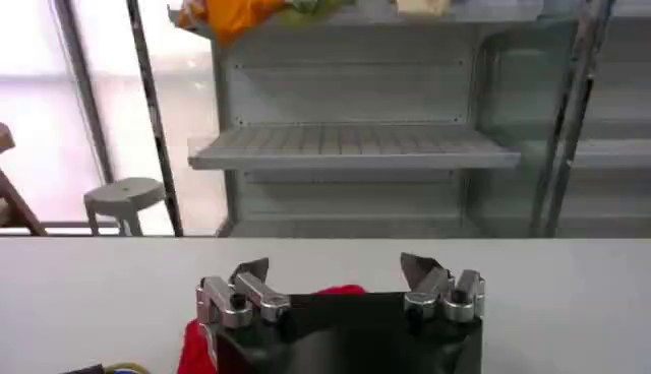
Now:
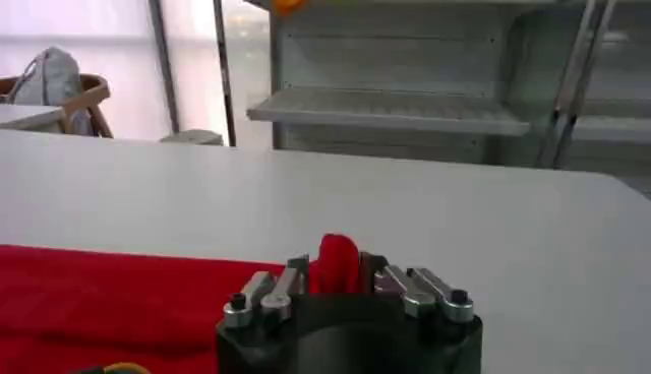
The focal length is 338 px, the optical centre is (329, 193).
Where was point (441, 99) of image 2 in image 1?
[414, 129]
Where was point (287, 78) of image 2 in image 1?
[237, 115]
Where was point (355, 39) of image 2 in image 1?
[312, 67]
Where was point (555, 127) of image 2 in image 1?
[554, 159]
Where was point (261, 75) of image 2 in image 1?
[207, 112]
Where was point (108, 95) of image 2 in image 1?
[12, 144]
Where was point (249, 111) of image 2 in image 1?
[192, 159]
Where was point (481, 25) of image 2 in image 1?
[448, 48]
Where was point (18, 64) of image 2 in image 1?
out of view
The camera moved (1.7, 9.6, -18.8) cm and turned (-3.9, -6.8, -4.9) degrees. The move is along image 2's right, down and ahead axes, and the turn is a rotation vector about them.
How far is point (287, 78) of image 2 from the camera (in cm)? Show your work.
Match in image 1: (237, 115)
Lens distortion: small
Corrected for the turn = (237, 115) rotated by (3.9, 6.8, 4.9) degrees = (285, 87)
Disparity in y = 87 - 78 = 9 px, too small to triangulate
Depth: about 144.7 cm
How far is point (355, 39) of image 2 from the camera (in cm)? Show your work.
Match in image 1: (312, 67)
Lens distortion: small
Corrected for the turn = (312, 67) rotated by (3.9, 6.8, 4.9) degrees = (364, 40)
Disparity in x = 364 - 355 = 9 px, too small to triangulate
Depth: about 132.5 cm
